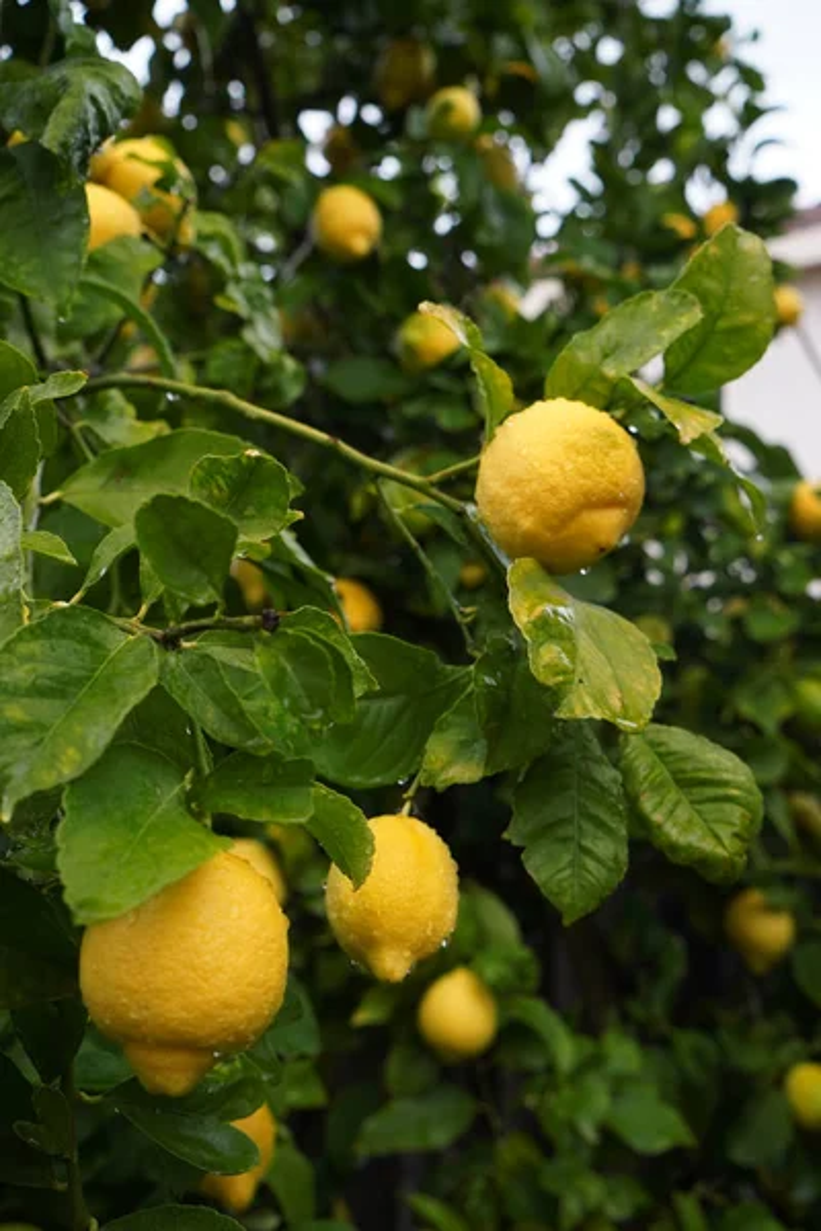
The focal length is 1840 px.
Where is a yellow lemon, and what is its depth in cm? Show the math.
Pixel: (187, 973)
Opposite edges: (126, 1053), (261, 877)
Apparent size = sqrt((261 - 126)**2 + (1053 - 877)**2) = 222 px
True size ~ 7.5 cm
Distance from the camera = focal length * true size / apparent size = 1840 * 7.5 / 222 = 62.2 cm
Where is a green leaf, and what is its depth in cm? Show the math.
Pixel: (571, 823)
Opposite edges: (569, 725), (575, 920)
Apparent size = sqrt((575 - 569)**2 + (920 - 725)**2) = 195 px
True size ~ 7.8 cm
Distance from the camera = focal length * true size / apparent size = 1840 * 7.8 / 195 = 73.6 cm
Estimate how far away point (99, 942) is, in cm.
61.9
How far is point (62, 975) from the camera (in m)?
0.678
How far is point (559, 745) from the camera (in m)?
0.752
